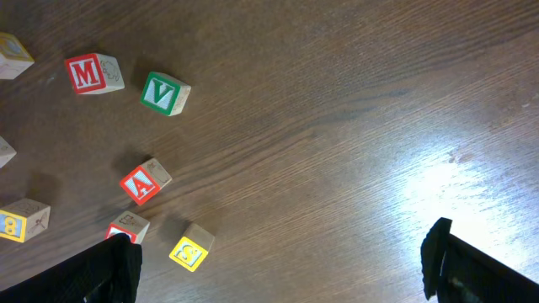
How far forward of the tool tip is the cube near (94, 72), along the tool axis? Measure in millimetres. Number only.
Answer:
171
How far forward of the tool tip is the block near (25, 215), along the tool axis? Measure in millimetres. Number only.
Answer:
150
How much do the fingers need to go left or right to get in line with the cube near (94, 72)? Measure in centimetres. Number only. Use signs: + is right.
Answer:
-15.2
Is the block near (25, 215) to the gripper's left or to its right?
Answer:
left
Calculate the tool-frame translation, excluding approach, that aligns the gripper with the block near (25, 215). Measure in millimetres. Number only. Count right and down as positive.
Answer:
-247, 103
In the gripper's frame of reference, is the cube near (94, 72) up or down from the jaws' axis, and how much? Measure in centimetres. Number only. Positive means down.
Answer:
-3.5
